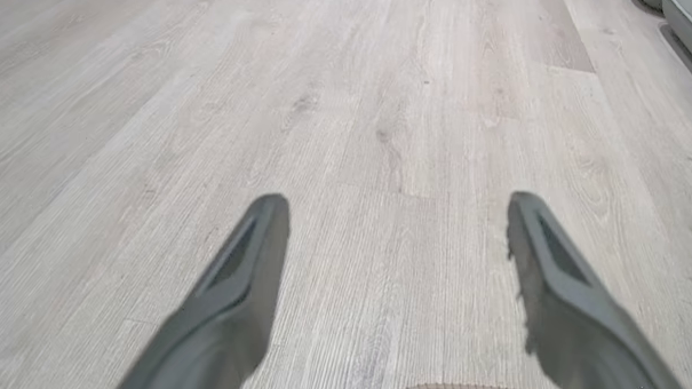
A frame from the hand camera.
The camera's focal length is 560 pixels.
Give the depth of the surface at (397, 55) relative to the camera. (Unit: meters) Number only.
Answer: 1.312
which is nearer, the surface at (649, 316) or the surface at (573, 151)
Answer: surface at (649, 316)
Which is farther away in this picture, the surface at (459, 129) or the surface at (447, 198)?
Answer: surface at (459, 129)
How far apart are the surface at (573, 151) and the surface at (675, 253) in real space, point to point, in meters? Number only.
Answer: 0.284
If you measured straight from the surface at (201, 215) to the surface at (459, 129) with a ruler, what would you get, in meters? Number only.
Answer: 0.509
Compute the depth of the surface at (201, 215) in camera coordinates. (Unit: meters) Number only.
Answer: 0.836
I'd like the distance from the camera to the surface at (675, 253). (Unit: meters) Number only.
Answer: 0.844
